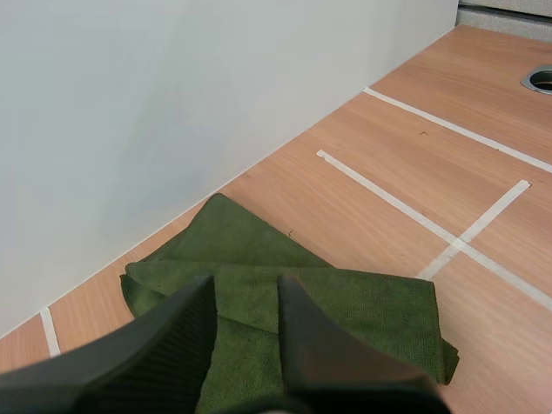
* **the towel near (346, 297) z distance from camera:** 34.6 cm
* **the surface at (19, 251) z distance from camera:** 40.3 cm
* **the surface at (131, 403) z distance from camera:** 6.5 cm
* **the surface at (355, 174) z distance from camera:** 48.3 cm
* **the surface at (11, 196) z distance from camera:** 36.2 cm
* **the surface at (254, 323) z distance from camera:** 37.0 cm
